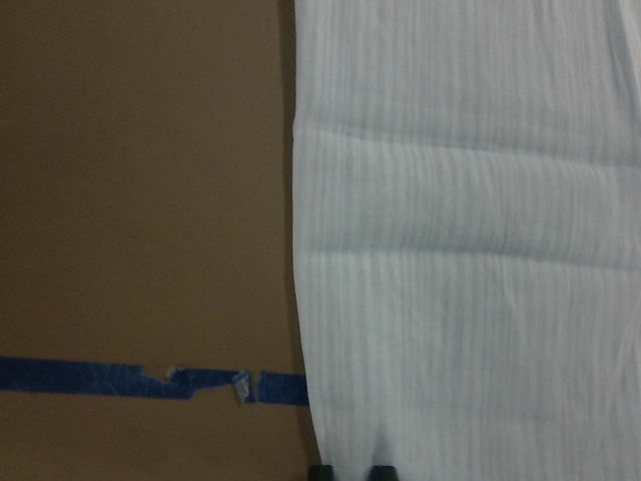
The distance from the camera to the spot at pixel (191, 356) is 15.4 centimeters.
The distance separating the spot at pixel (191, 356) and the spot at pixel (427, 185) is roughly 10.4 centimeters.
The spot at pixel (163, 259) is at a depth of 15.6 centimeters.
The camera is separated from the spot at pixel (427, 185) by 17.5 centimeters.
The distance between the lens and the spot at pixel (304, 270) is 16.4 centimeters.
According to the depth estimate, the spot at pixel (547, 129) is 18.9 centimeters from the camera.
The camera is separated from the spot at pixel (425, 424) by 16.6 centimeters.
